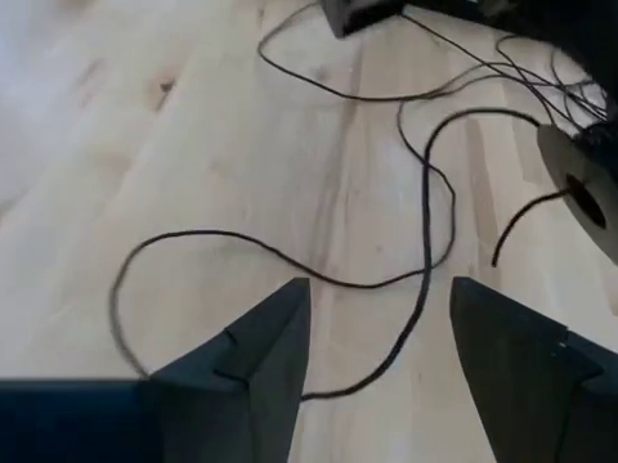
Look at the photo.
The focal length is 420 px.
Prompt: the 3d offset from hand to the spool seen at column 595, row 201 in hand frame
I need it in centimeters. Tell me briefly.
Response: Roughly 7.9 centimetres right, 1.3 centimetres up and 4.7 centimetres forward.

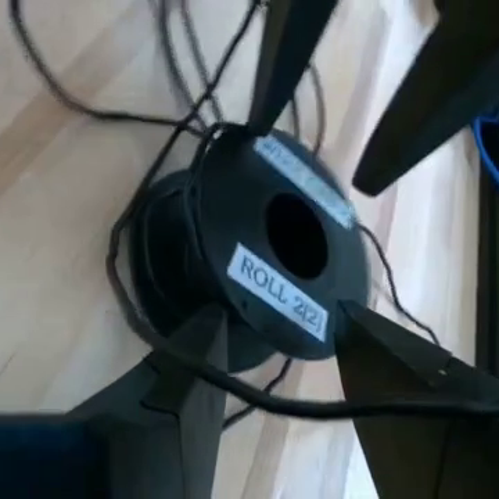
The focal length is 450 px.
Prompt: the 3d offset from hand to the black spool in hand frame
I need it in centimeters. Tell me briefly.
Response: Roughly 1.3 centimetres left, 2.7 centimetres up and 1.2 centimetres forward.

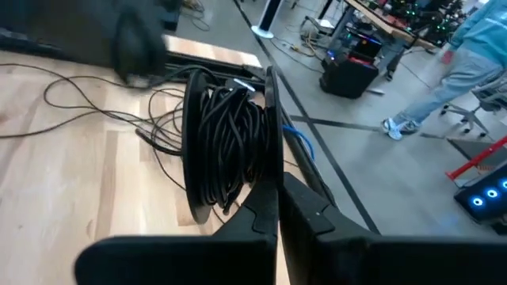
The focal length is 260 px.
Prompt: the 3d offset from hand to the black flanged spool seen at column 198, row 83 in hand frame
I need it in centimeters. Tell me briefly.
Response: Roughly 3.5 centimetres left, 3.9 centimetres up and 2.3 centimetres forward.

